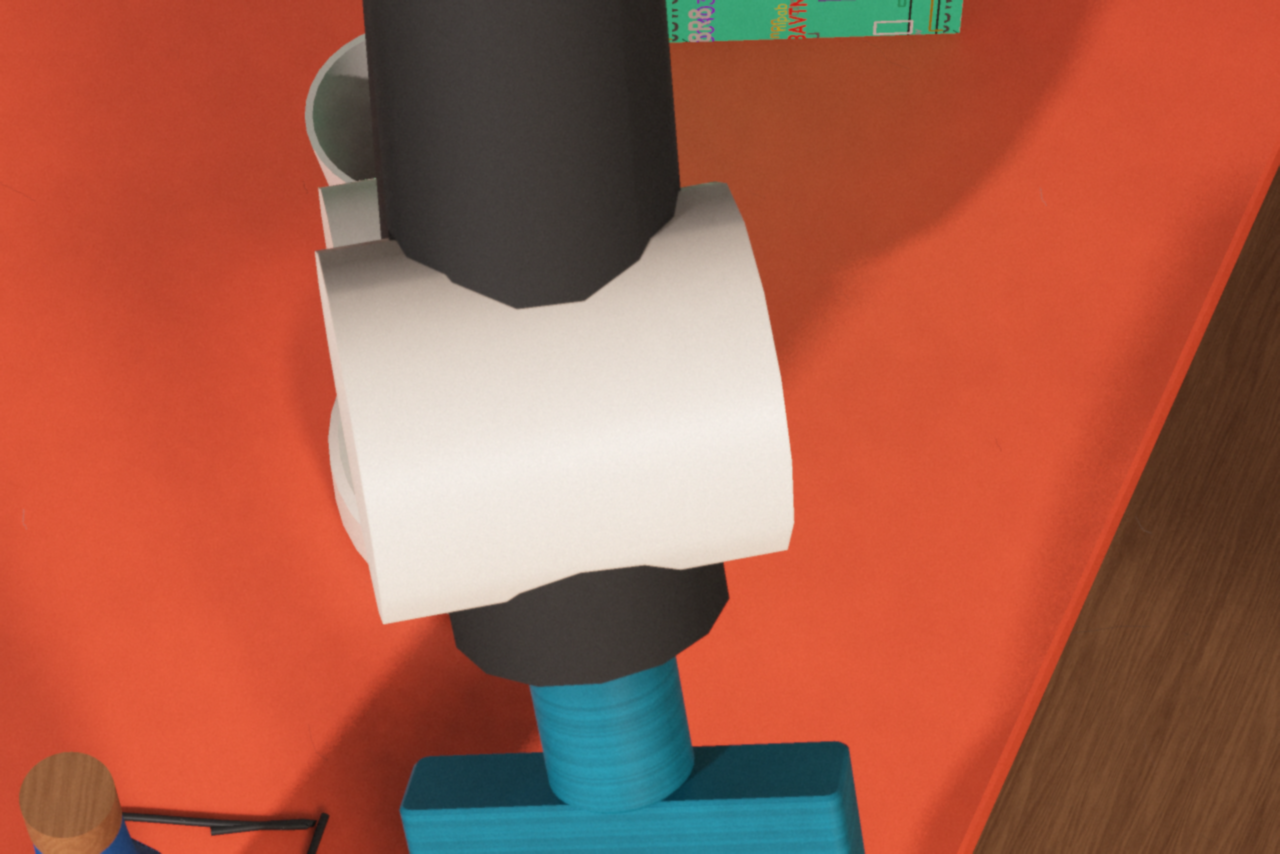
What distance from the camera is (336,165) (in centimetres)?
150.9

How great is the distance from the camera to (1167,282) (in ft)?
5.02

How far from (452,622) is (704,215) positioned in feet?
0.47

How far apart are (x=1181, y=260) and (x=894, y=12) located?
167 mm

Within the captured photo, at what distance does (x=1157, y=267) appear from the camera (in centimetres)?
153.3

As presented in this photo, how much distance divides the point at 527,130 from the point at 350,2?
0.64 meters

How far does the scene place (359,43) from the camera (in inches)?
58.87

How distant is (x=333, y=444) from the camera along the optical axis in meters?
1.45

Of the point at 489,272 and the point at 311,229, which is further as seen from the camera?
the point at 311,229

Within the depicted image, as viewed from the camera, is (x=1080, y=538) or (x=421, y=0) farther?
(x=1080, y=538)

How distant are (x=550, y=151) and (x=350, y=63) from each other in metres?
0.52

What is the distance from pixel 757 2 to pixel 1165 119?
0.18 m

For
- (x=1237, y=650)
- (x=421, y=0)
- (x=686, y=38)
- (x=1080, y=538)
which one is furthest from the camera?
(x=1237, y=650)

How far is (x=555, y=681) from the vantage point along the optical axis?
1043mm

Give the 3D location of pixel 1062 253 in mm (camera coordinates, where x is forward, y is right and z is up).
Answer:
(1537, 176, 72)

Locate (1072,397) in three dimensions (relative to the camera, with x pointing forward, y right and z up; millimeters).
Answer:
(1499, 176, 12)

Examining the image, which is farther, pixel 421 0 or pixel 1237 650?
pixel 1237 650

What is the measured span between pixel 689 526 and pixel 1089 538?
0.48 meters

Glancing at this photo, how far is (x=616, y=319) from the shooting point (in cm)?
99.3

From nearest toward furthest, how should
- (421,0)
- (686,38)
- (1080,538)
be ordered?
1. (421,0)
2. (1080,538)
3. (686,38)

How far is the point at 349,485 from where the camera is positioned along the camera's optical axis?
1.44m

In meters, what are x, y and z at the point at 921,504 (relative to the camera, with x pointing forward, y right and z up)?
(1.473, 0.112, -0.031)

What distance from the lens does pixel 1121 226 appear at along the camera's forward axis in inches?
60.80
